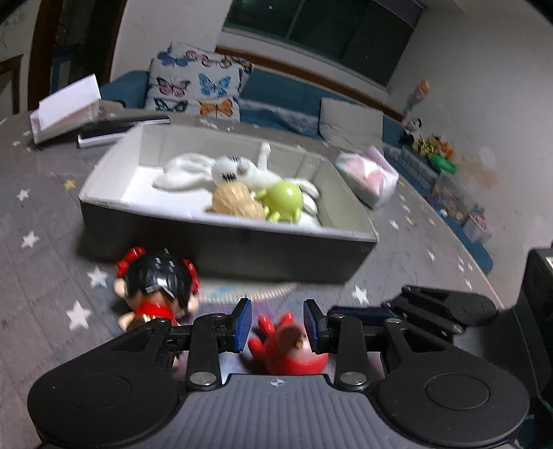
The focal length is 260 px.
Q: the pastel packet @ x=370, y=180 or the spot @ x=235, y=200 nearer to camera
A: the spot @ x=235, y=200
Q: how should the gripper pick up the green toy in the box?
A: gently, from above
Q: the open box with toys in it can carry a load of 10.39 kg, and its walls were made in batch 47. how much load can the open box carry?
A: 10.39 kg
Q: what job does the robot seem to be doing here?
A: sorting toys into a box
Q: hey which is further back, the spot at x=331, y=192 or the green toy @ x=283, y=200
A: the spot at x=331, y=192
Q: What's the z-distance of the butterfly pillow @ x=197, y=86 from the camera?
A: 50.9 in
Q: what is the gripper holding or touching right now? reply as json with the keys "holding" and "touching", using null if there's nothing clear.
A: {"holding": null, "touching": null}
